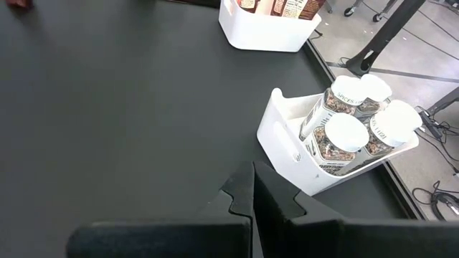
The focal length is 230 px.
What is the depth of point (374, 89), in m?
0.32
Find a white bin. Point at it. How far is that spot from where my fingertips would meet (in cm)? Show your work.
Where the fingertips would meet: pixel (252, 169), depth ≈ 10.9 cm
White bin: pixel (260, 31), depth ≈ 46.4 cm
Forward = object depth - fingertip depth = 46.4 - 10.9 = 35.5 cm
Right of the fingertips ≈ 5.1 cm
Down from the fingertips ≈ -21.5 cm
Total distance = √(forward² + right² + down²) = √(35.5² + 5.1² + (-21.5)²) = 41.8 cm
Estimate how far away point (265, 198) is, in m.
0.08
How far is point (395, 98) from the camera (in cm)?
203.6
